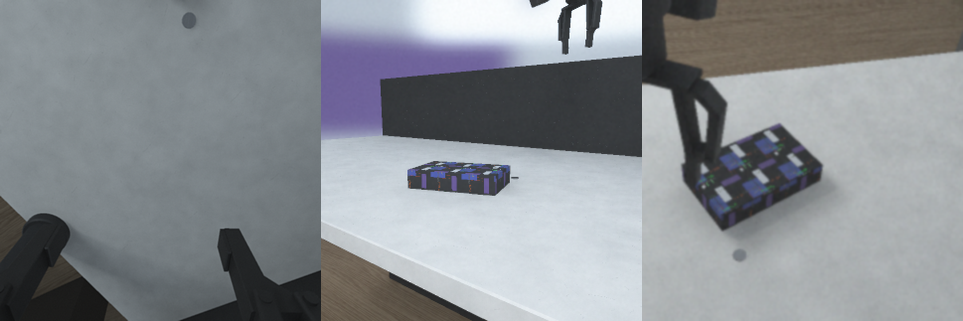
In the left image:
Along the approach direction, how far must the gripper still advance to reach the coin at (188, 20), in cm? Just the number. 28.8
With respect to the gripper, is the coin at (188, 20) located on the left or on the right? right
